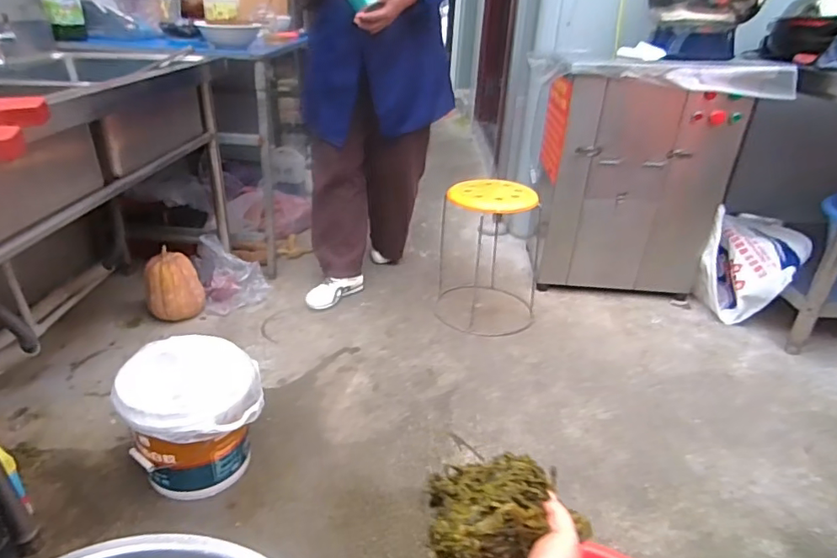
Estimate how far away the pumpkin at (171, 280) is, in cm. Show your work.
Opposite edges: (164, 247), (164, 322)
Physical size ≈ 24.6 cm
Apparent size = 322 − 247 = 75 px
Focal length ≈ 530 px
Distance = focal length × physical size / apparent size = 530 × 24.6 / 75 = 173.8 cm
